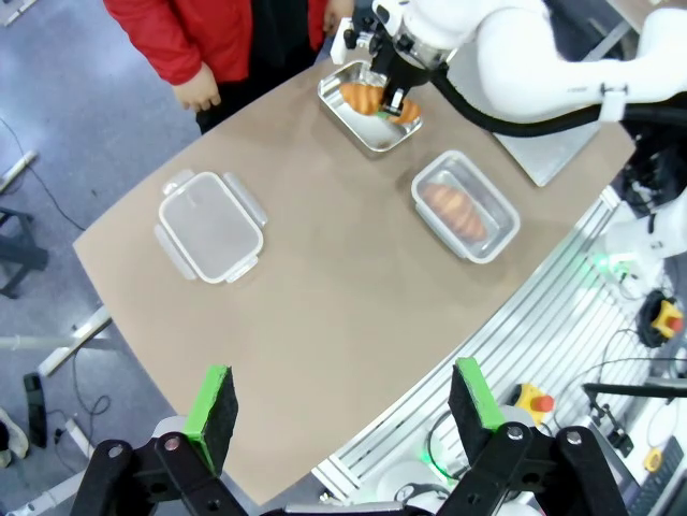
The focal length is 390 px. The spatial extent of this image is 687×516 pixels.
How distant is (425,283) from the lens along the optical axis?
66.9 centimetres

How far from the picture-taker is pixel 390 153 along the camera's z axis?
70.8cm

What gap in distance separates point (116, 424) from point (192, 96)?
1371mm

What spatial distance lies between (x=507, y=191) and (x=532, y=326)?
0.33 metres

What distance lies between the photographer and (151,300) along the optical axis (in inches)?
24.46

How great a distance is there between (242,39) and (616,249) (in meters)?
0.99

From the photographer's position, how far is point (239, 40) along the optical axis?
64.5 cm

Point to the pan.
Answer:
(376,131)

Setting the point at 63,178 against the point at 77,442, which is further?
the point at 63,178

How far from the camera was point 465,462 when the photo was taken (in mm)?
738

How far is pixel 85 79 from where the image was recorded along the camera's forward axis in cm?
157.4

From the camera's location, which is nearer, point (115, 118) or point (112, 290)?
point (112, 290)

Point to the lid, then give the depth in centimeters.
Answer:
[212, 226], 64.9 centimeters

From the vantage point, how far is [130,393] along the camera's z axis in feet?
4.49

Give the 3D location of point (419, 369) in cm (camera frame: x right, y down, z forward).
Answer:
(13.0, 18.0, 64.1)

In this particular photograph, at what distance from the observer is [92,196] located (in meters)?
1.48

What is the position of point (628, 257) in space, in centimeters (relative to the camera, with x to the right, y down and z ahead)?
(71.1, -1.6, 78.8)

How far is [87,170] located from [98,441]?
47.83 inches

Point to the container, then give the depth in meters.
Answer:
(464, 205), 0.662 meters

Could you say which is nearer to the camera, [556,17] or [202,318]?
[202,318]
